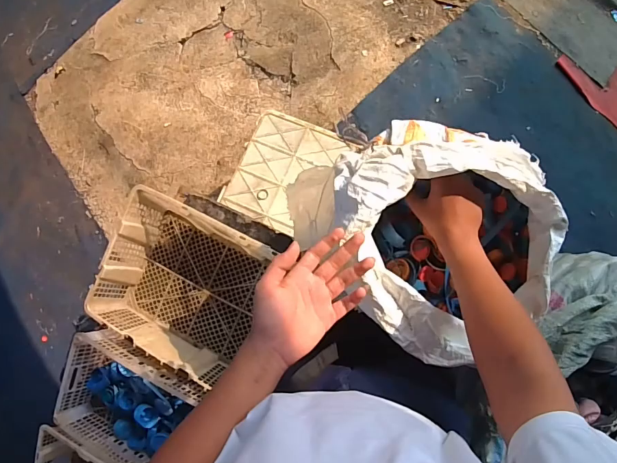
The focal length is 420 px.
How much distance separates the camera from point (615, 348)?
2.055ft

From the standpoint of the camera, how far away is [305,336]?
47.8 cm

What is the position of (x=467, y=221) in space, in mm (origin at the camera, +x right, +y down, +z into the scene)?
(219, -15, 552)

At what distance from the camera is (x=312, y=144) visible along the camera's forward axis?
123.4 centimetres

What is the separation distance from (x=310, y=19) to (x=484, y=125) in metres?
0.835

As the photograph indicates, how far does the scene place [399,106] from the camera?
1.528m

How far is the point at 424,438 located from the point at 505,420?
0.282ft

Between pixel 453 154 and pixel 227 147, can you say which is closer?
pixel 453 154

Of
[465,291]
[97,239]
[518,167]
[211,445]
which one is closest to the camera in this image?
[211,445]

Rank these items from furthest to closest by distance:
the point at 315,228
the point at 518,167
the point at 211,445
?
the point at 315,228, the point at 518,167, the point at 211,445

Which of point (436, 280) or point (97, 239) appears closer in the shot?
point (436, 280)

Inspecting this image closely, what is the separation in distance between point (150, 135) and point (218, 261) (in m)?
0.845

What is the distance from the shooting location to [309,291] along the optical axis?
1.627ft

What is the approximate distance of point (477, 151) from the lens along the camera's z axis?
0.556 m

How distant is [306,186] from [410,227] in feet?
0.610

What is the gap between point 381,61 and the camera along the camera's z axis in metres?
1.567

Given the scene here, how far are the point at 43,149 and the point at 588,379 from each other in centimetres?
221.7

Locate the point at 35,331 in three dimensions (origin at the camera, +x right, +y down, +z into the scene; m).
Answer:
(-1.304, 0.469, 1.659)

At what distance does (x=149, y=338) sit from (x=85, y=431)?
344 mm

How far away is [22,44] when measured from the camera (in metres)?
1.790

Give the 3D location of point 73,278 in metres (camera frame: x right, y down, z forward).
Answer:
(-1.044, 0.202, 1.653)

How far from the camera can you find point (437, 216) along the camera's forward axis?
57.3 cm
